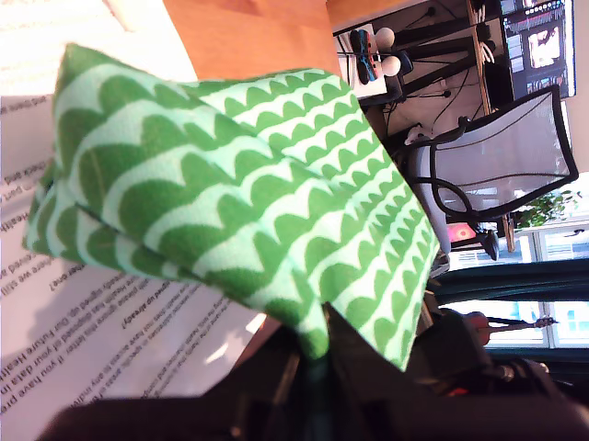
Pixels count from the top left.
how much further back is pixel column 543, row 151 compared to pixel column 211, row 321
~120.6 centimetres.
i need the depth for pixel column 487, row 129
~148.2 centimetres.
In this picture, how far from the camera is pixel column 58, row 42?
~16.2 centimetres.
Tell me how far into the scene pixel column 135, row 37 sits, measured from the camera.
~19.7 centimetres.
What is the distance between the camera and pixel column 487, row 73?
~265.1 centimetres.
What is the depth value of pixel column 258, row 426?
~6.6 centimetres.
